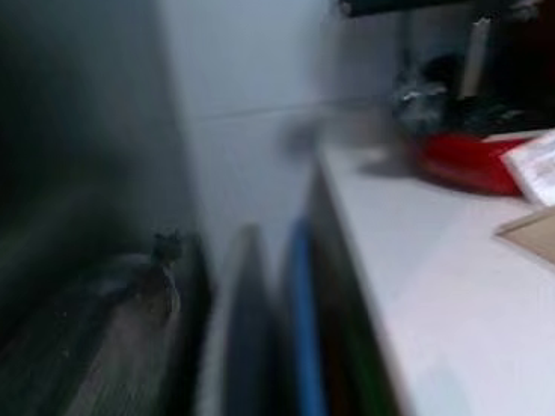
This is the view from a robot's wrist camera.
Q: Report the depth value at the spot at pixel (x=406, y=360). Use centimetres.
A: 26.4 centimetres
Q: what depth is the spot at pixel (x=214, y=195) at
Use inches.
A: 26.6 inches
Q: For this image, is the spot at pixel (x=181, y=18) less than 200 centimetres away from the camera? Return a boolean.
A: True
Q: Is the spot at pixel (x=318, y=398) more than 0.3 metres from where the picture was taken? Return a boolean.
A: True
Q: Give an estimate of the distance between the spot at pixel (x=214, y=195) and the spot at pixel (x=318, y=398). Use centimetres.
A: 34.8 centimetres
